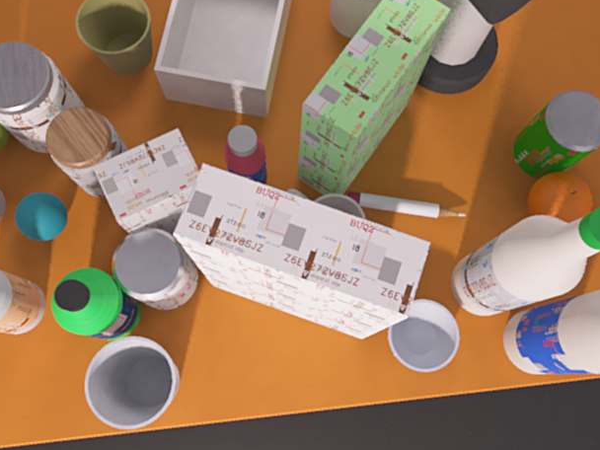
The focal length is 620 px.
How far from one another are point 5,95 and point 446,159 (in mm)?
517

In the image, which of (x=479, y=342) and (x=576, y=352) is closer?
(x=576, y=352)

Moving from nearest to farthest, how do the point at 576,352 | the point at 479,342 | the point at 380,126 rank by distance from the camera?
the point at 576,352 < the point at 380,126 < the point at 479,342

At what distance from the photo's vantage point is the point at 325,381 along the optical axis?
718 millimetres

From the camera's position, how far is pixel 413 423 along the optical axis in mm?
1525

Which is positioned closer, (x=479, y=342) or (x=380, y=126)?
(x=380, y=126)

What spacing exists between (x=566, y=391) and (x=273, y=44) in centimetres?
125.2

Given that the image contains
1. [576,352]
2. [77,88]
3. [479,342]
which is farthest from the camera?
[77,88]

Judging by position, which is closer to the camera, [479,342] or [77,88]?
[479,342]

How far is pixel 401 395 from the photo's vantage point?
71.7 centimetres

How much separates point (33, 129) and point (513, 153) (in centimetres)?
57.9

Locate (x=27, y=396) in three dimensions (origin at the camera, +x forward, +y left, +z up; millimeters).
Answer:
(706, 309, -194)

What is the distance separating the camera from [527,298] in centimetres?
58.7

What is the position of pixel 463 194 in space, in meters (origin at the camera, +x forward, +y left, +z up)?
(0.777, -0.205, 0.038)

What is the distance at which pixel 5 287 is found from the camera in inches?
24.67

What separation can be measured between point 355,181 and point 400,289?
0.33 metres

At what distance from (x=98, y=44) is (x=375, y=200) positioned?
39.9 centimetres

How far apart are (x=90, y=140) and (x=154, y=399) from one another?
29.6 centimetres

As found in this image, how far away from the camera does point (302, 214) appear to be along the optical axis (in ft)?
1.57

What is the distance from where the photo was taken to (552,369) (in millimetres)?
646

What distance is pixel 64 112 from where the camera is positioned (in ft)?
2.17

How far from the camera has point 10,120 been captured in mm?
673

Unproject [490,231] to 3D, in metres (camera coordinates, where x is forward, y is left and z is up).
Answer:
(0.766, -0.237, -0.008)
